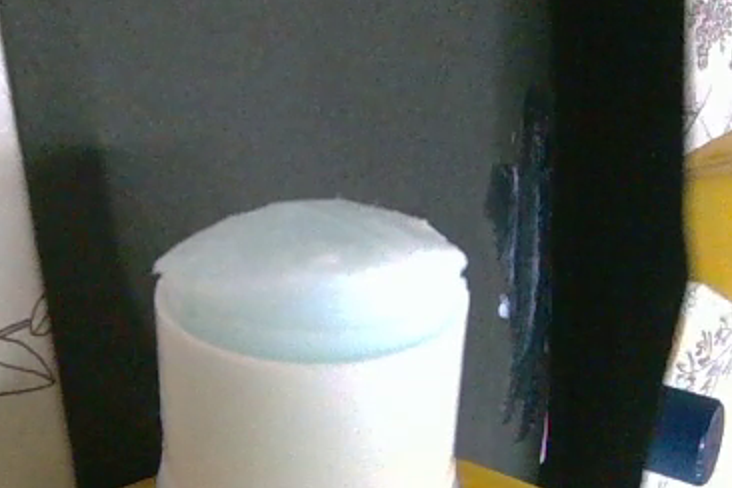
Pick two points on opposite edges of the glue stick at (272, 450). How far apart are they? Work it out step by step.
Physical span ≈ 2.2 cm
Endpoints: (163, 450), (455, 450)
Apparent span = 455 - 163 = 292 px
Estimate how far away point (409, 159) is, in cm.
12.5
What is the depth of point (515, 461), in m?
0.171
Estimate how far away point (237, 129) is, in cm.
9.5
